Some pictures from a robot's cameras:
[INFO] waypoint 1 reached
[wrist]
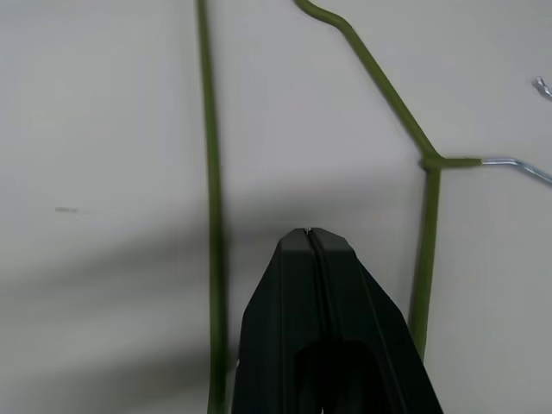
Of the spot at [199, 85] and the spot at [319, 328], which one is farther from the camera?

The spot at [199, 85].

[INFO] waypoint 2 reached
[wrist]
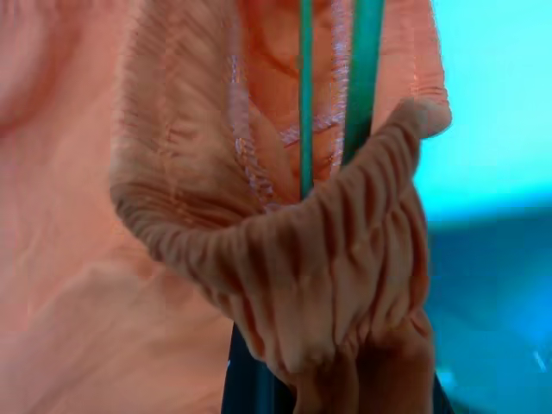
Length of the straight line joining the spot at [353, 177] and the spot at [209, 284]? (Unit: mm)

41 mm.

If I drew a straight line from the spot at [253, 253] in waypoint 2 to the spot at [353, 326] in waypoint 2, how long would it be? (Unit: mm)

26 mm.

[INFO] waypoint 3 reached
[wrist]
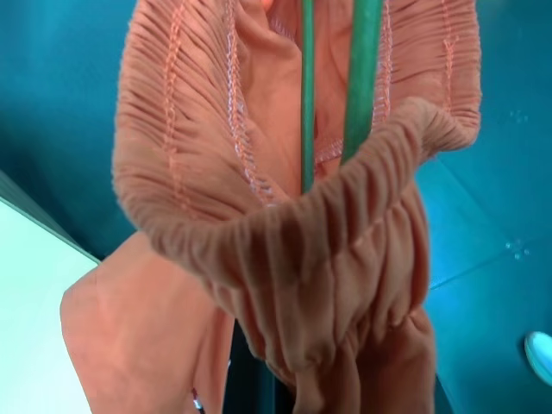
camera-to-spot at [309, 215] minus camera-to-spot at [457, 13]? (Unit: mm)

-32 mm.

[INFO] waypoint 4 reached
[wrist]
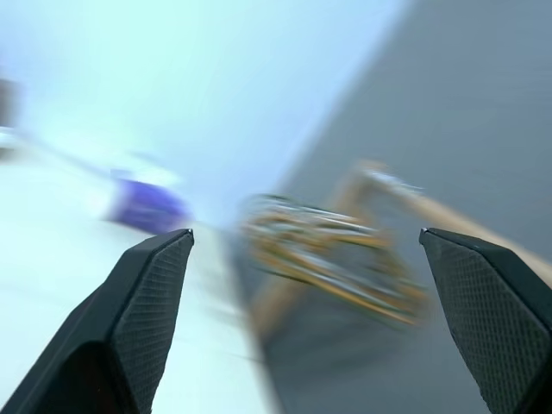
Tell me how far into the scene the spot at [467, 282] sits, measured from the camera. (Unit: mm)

81 mm.

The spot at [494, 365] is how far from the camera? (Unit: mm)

72 mm.

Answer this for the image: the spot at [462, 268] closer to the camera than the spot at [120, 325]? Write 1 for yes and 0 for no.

0

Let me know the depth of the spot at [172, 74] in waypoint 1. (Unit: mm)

118 mm.

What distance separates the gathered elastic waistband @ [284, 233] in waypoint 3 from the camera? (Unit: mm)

81 mm.

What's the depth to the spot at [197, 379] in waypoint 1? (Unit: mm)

85 mm.

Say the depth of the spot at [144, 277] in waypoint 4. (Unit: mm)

70 mm.

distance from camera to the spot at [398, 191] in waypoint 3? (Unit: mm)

85 mm.

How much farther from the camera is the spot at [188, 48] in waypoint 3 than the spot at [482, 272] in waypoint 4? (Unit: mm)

20 mm.

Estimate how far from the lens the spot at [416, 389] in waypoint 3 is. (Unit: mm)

76 mm.

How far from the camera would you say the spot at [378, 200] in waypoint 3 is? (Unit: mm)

85 mm.

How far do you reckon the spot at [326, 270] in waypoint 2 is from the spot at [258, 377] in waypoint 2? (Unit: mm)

26 mm.

